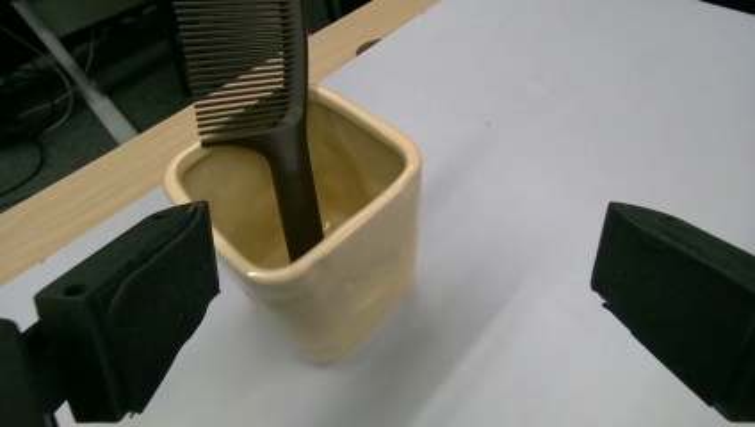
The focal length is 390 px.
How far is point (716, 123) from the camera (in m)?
0.30
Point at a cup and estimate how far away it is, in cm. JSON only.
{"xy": [357, 258], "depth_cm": 14.3}
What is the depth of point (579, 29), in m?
0.38
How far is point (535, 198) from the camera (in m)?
0.26
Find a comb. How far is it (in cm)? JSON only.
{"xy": [259, 107], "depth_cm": 16.1}
